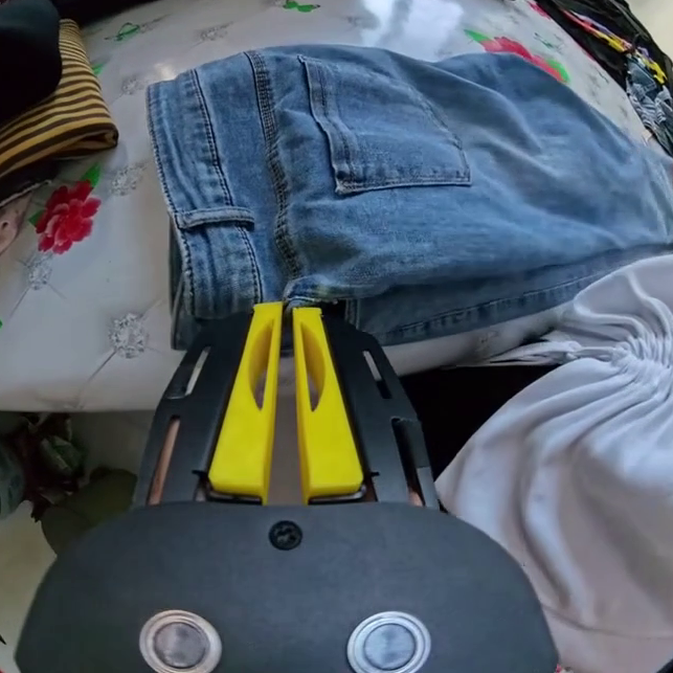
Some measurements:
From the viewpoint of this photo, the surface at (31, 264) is 6.3 inches away.
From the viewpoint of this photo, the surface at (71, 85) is 4.9 inches away.
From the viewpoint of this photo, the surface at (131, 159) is 7.2 inches away.
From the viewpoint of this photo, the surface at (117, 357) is 6.8 inches away.
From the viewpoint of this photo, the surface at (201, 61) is 7.7 inches away.
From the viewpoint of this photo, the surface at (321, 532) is 2.0 inches away.
